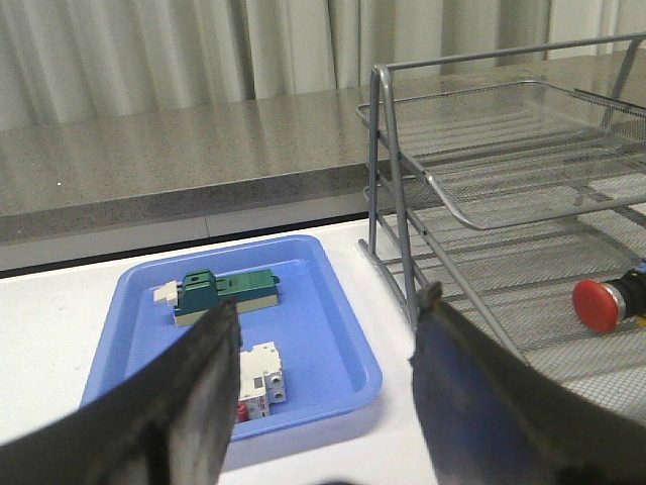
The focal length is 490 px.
- What depth does the camera see the spot at (x=284, y=176) at in centimeters?
- 72.9 centimetres
- distance camera the spot at (x=485, y=428)
In centimeters, please.
- 7.9 centimetres
- Please tell me whether the spot at (x=548, y=40) or the spot at (x=156, y=388) is farther from the camera.
- the spot at (x=548, y=40)
- Could you estimate how far the spot at (x=14, y=247) is from the camera in centimeters?
- 70.6 centimetres
- Please give distance of the spot at (x=469, y=312) from the spot at (x=270, y=362). In centimeters, please.
- 22.2 centimetres
- Quick sanity check: the spot at (x=270, y=362) more than 23 centimetres out from the camera?
- yes
- What's the range from the camera to the spot at (x=469, y=312) in centimeters?
- 52.8 centimetres
- In the actual world, the spot at (x=485, y=428) is how far from the spot at (x=284, y=176) in centimeters?
- 66.3 centimetres
